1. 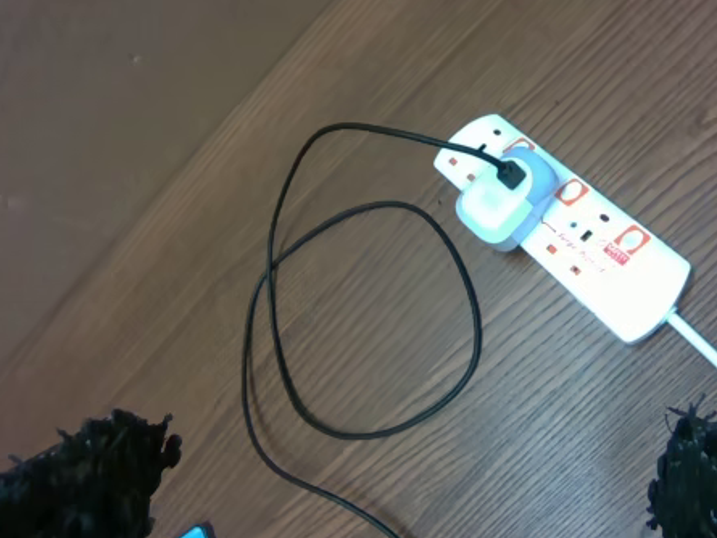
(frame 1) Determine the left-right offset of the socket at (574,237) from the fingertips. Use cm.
right: 10.8 cm

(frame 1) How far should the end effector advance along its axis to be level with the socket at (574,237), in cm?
26.2 cm

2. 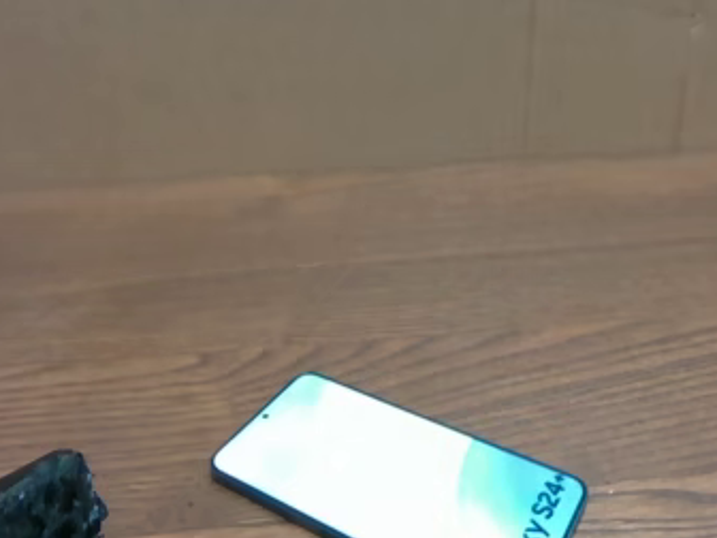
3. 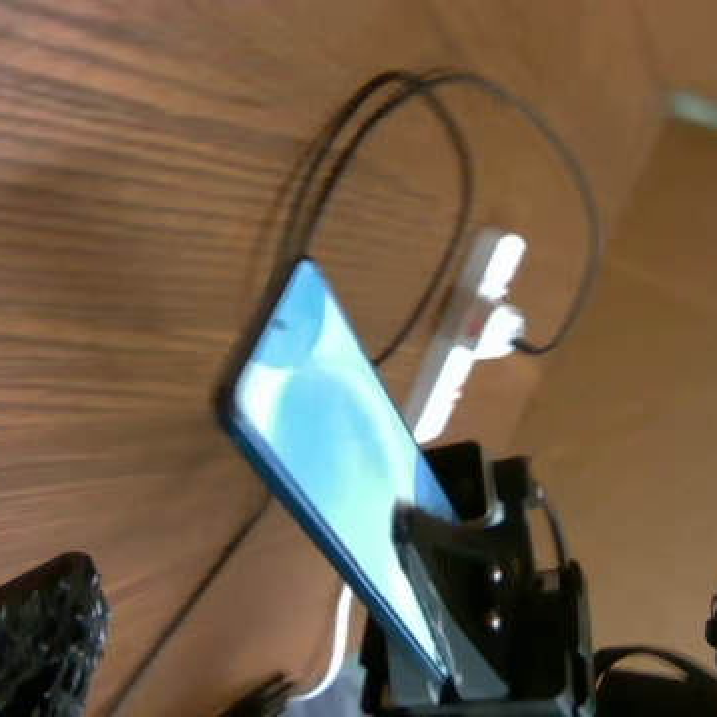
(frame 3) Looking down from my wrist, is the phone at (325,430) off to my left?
yes

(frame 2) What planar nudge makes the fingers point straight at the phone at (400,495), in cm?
left: 1.4 cm, down: 15.4 cm

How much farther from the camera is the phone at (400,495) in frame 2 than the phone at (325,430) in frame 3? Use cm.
9.3 cm

